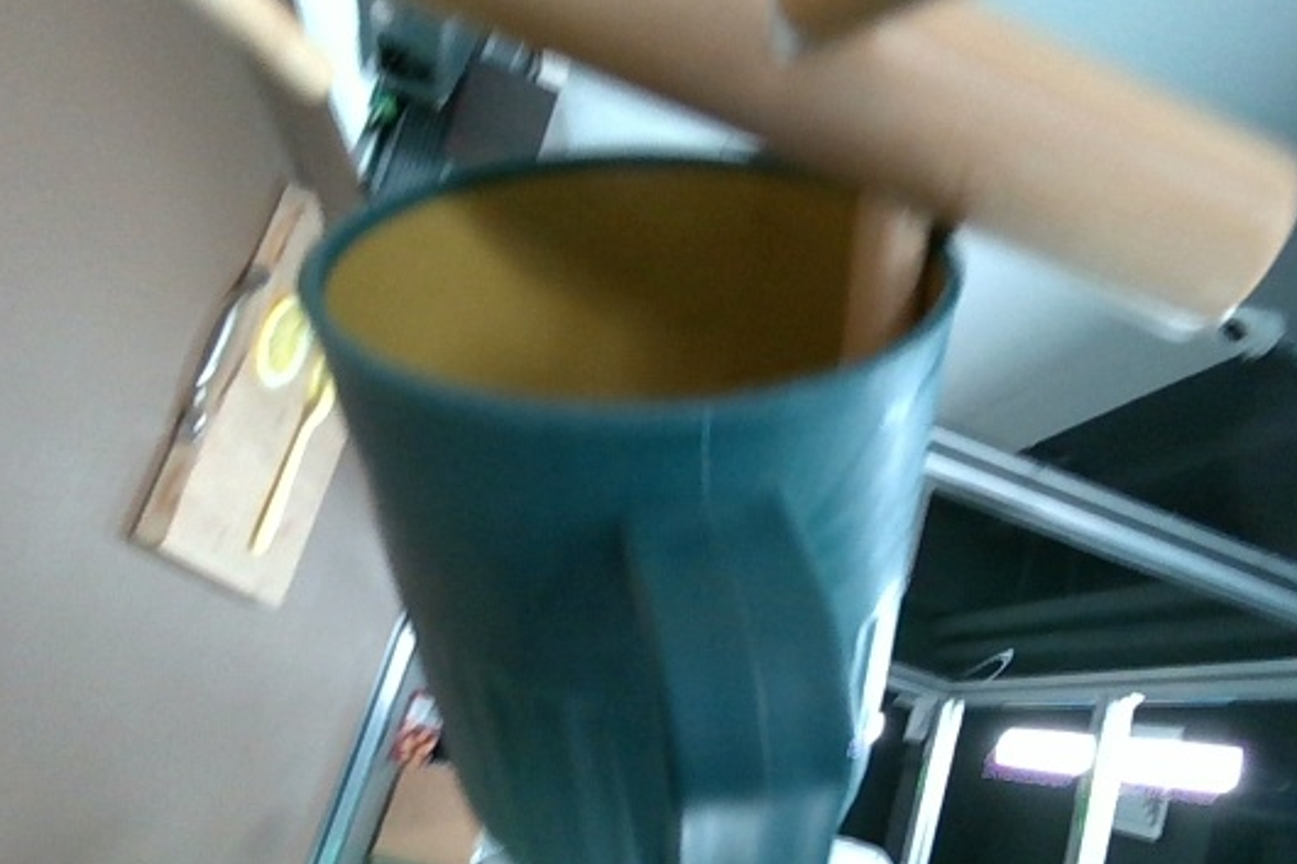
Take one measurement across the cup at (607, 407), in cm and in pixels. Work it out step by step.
Actual span ≈ 11.2 cm
Endpoints: (521, 862), (656, 156)
Span in pixels = sqrt((656 - 521)^2 + (862 - 156)^2) = 719 px
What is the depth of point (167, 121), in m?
0.420
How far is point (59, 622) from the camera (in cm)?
47.5
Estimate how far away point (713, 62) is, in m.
0.107
